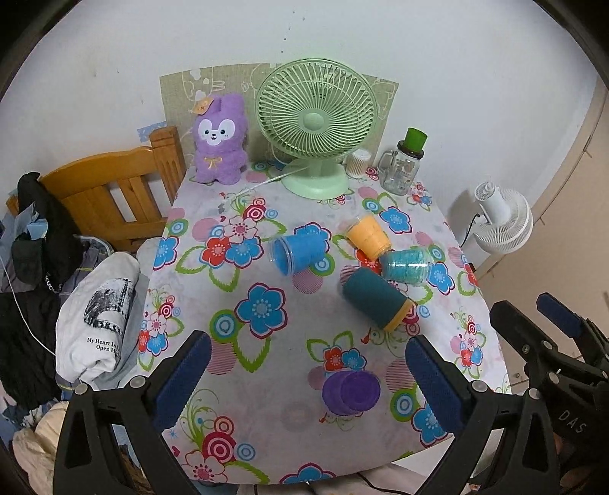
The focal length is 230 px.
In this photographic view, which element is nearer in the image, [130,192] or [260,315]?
[260,315]

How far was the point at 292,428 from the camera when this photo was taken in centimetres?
27.2

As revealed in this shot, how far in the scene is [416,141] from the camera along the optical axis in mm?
461

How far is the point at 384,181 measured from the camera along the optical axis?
23.12 inches

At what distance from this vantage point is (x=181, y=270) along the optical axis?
0.391m

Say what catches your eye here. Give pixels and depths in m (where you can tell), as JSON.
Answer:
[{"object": "purple plush toy", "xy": [219, 139], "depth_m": 0.447}, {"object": "white fan", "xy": [502, 221], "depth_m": 0.624}, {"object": "wooden chair", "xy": [100, 204]}, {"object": "speckled teal cup", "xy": [406, 265], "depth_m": 0.387}, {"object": "orange cup", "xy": [368, 236], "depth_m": 0.418}, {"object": "flowered tablecloth", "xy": [213, 289], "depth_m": 0.380}]

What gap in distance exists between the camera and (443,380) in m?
0.069

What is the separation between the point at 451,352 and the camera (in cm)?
35.5

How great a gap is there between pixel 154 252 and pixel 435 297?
0.734 metres

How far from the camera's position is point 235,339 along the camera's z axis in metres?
0.338

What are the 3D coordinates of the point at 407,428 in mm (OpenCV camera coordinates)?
(160, 257, 277)

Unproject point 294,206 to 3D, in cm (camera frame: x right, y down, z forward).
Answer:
(-2.8, -13.2, 51.5)

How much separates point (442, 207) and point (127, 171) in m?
1.151

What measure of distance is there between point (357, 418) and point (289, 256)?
271 mm

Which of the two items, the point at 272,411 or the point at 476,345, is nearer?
the point at 272,411

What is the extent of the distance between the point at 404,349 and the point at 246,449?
29.7cm

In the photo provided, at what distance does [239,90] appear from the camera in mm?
425

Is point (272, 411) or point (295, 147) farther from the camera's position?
point (295, 147)
